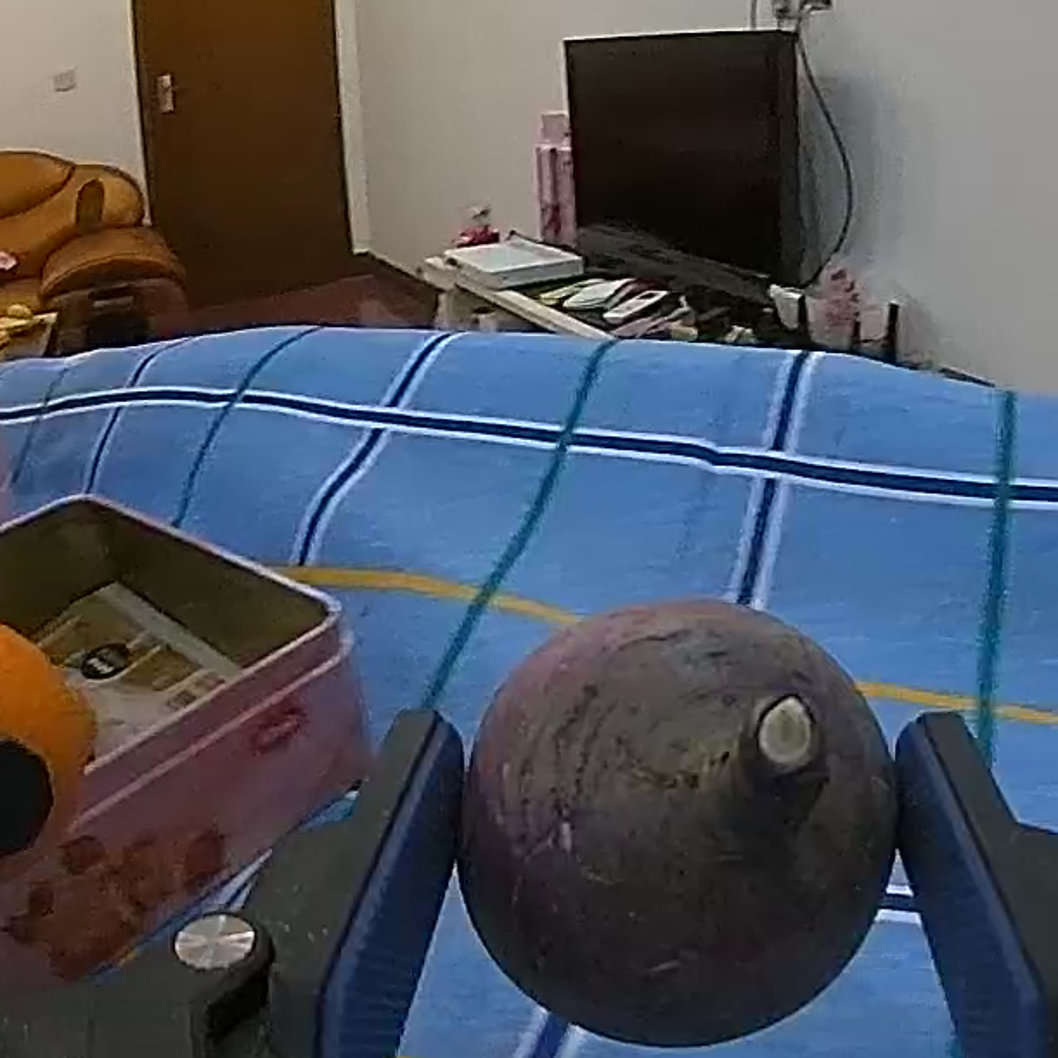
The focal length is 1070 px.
Is the dark purple round fruit at [683, 804] too wide for a parallel gripper with a 7 cm stroke? Write 1 for yes and 0 for no.
0

is the dark purple round fruit at [683, 804] closer to the camera than the television or farther? one word please
closer

As the frame is displayed, does the television sit down or up from the dark purple round fruit at [683, 804]?
up

